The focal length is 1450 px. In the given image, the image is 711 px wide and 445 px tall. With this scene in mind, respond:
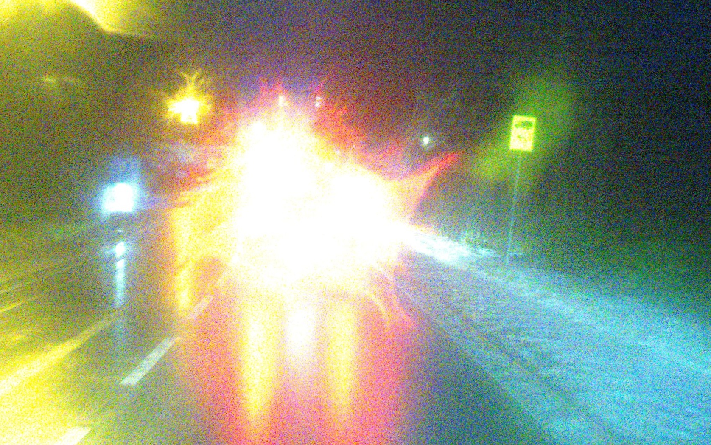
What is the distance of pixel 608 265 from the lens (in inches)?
1035

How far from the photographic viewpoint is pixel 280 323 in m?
22.6

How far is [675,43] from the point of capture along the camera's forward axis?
29932mm

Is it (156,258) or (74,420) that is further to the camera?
(156,258)

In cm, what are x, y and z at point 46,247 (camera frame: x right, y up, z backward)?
(-711, -57, -3332)

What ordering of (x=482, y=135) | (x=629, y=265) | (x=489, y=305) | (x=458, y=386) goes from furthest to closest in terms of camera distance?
(x=482, y=135) → (x=629, y=265) → (x=489, y=305) → (x=458, y=386)

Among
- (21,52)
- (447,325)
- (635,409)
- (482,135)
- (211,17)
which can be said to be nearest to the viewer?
(635,409)

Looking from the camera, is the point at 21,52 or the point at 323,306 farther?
the point at 21,52

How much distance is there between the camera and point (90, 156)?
55535 mm

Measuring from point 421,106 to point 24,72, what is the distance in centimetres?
1790

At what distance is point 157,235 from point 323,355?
37.3 meters

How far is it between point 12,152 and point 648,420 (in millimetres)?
30673

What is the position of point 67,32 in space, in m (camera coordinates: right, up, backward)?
(-8.71, 5.70, -43.84)

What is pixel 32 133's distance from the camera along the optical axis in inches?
1510

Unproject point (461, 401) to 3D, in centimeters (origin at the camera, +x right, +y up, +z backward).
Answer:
(80, -135, -1106)

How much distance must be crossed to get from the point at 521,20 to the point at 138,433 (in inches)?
723

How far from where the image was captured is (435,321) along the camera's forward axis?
1773cm

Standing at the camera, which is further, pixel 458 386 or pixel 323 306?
pixel 323 306

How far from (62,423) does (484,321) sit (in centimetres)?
875

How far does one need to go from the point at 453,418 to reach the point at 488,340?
17.1 ft

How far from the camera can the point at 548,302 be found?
1985cm

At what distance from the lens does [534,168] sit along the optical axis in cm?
2646

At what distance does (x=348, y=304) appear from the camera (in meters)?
22.6
